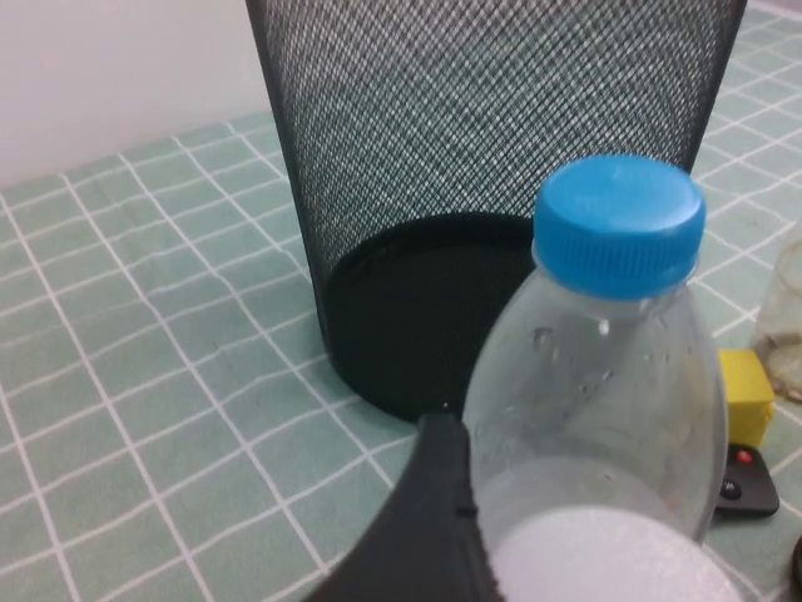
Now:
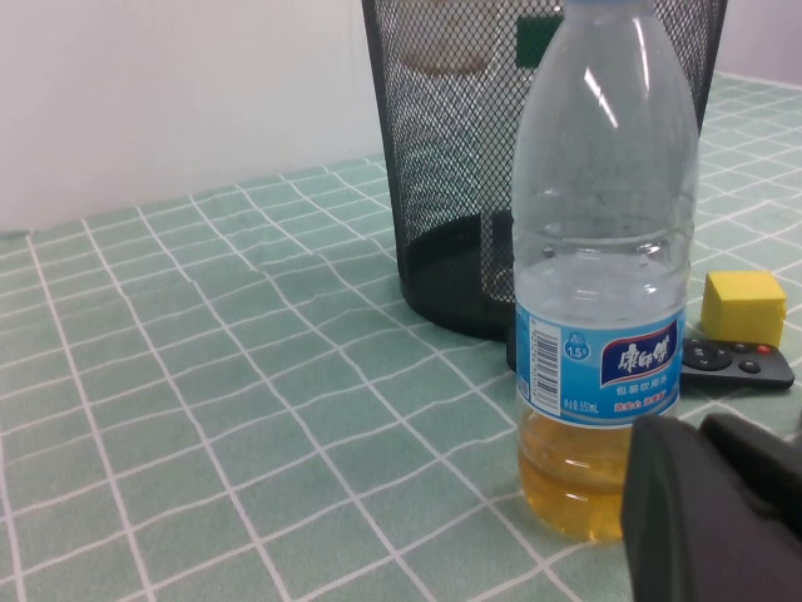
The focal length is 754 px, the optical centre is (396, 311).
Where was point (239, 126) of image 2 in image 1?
[119, 81]
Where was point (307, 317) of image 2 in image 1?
[210, 386]
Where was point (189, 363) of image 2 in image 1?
[63, 467]
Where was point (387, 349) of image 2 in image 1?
[306, 443]
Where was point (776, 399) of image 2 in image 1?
[758, 531]
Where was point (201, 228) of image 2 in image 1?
[79, 227]
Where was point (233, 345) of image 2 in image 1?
[117, 435]
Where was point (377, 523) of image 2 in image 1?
out of view
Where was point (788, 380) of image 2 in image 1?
[774, 510]
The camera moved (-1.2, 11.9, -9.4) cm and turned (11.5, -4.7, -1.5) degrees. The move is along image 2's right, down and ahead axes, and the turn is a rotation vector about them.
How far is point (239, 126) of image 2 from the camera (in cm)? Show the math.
Match in image 1: (119, 81)
Lens distortion: small
With the camera's turn undone = (119, 81) rotated by (-11.5, 4.7, 1.5) degrees = (201, 237)
Disparity in y = 237 - 126 = 111 px
Pixels from centre = 237 - 311 = -74 px
Depth = (focal length * move down - pixels from centre * move ahead) / disparity = (754 * 11.9 - (-74) * (-9.4)) / 111 = (8972.6 - 695.6) / 111 = 8277 / 111 = 74.6 cm
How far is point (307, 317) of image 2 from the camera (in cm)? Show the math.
Match in image 1: (210, 386)
Lens distortion: small
With the camera's turn undone = (210, 386) rotated by (-11.5, 4.7, 1.5) degrees = (265, 537)
Disparity in y = 537 - 317 = 220 px
Pixels from centre = 537 - 311 = 226 px
Depth = (focal length * move down - pixels from centre * move ahead) / disparity = (754 * 11.9 - 226 * (-9.4)) / 220 = (8972.6 - (-2124.4)) / 220 = 11097 / 220 = 50.4 cm
